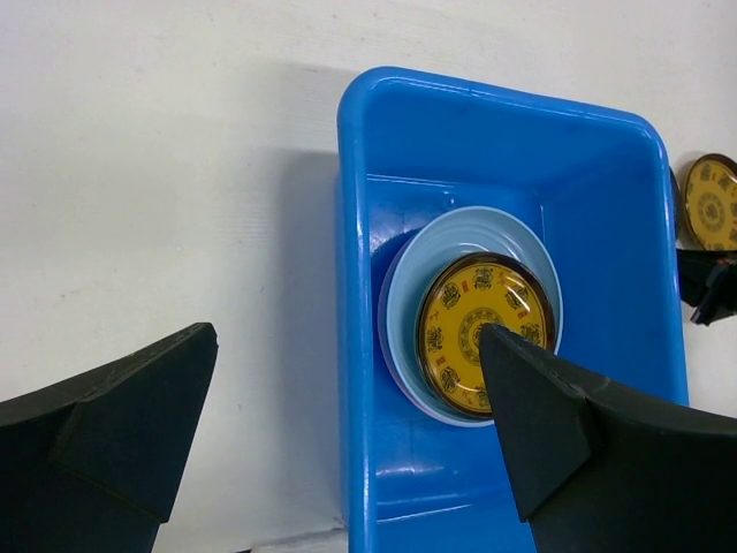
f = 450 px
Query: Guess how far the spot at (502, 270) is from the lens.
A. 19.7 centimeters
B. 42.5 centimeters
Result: B. 42.5 centimeters
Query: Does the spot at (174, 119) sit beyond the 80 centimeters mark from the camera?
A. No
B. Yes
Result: A. No
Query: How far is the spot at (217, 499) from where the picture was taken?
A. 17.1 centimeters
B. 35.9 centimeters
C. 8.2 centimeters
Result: B. 35.9 centimeters
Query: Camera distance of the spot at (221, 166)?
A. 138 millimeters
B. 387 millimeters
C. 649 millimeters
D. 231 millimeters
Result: B. 387 millimeters
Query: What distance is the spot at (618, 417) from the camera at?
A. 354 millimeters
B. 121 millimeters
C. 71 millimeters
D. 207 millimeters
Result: C. 71 millimeters
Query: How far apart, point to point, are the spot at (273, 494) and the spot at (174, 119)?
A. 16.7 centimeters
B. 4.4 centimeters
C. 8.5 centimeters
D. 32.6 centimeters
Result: D. 32.6 centimeters
